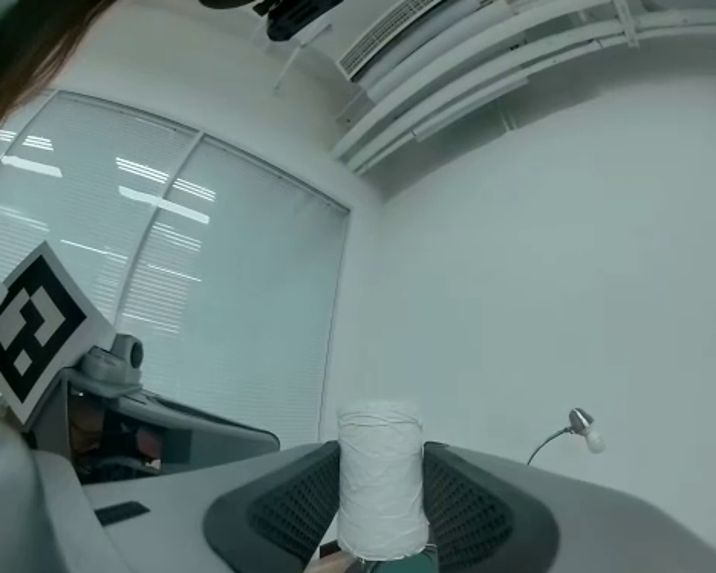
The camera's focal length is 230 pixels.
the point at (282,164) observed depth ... 55 inches
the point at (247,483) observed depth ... 2 inches
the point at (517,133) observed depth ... 46 inches
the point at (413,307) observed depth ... 52 inches
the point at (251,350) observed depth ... 43 inches
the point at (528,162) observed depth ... 41 inches
